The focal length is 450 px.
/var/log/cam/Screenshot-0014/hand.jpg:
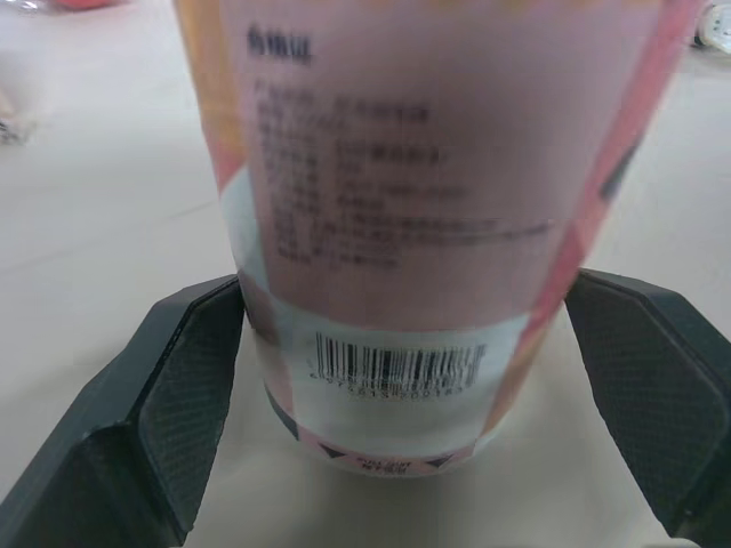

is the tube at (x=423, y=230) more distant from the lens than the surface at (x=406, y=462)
No

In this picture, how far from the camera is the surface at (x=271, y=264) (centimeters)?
I'd say 6.2 cm.

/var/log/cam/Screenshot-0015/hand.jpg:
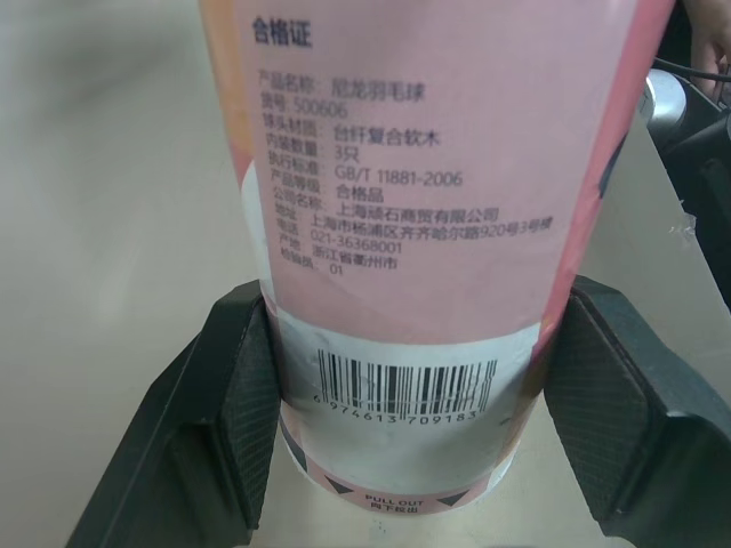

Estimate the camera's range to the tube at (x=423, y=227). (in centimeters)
Approximately 5.4 cm.

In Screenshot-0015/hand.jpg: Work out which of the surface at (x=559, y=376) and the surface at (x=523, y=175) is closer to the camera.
That's the surface at (x=523, y=175).

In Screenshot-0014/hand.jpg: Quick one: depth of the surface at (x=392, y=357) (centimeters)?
It's 6.5 cm away.

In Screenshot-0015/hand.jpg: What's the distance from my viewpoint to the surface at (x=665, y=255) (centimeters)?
It's 14.8 cm away.

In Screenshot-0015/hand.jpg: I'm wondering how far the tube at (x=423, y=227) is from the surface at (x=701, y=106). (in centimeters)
Around 37.6 cm, point to point.

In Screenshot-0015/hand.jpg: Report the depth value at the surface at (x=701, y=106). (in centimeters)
32.2 cm, roughly.

